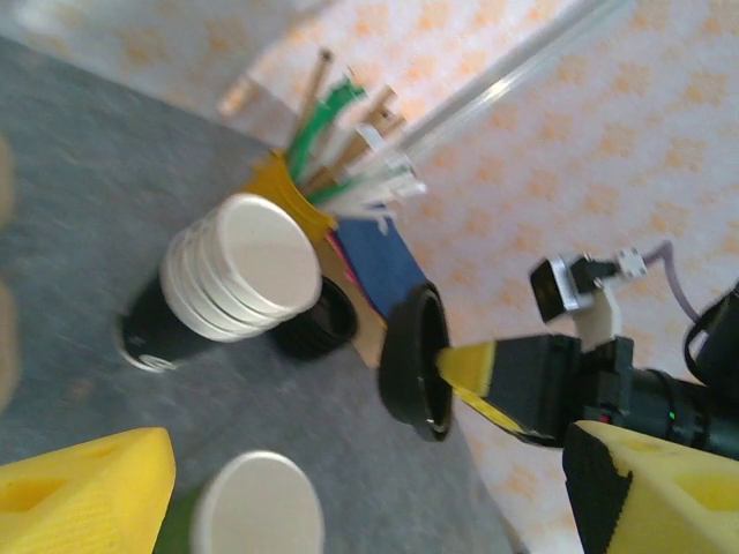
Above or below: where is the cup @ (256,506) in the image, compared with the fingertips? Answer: The cup @ (256,506) appears below the fingertips in the image.
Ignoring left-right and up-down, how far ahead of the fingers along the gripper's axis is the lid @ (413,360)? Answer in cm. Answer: Approximately 11 centimetres.
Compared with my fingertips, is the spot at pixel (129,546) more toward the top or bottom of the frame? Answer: The spot at pixel (129,546) is closer to the bottom edge than the fingertips.
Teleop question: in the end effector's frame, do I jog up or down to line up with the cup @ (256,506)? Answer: It's down in the gripper's frame.
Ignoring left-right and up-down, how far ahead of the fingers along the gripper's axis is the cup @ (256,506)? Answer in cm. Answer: Approximately 12 centimetres.
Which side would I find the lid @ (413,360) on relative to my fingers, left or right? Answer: Right, that's it.
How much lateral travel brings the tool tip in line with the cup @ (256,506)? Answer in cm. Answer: Approximately 7 centimetres to the left.
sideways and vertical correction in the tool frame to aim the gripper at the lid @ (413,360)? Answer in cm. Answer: Go 2 centimetres to the right and 6 centimetres down.
